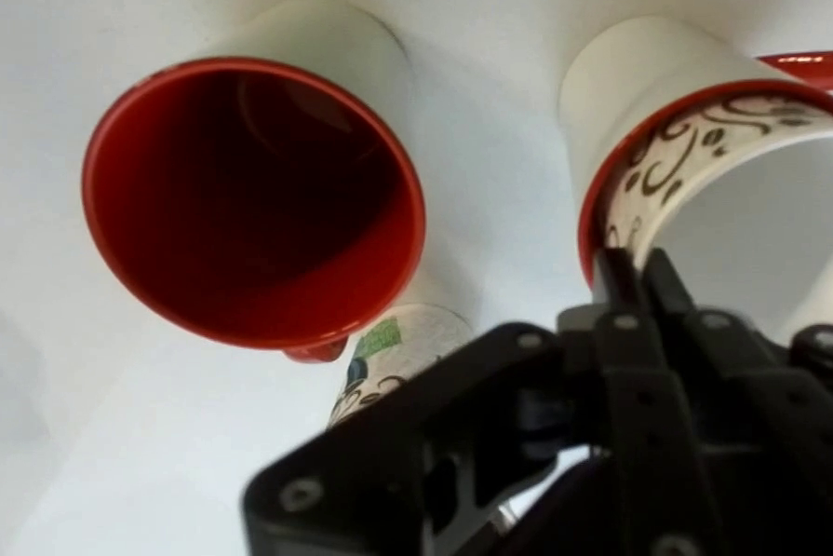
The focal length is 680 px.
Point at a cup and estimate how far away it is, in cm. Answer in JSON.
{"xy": [252, 196], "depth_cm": 25.4}
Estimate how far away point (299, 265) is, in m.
0.23
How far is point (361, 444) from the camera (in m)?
0.09
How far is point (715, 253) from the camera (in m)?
0.22
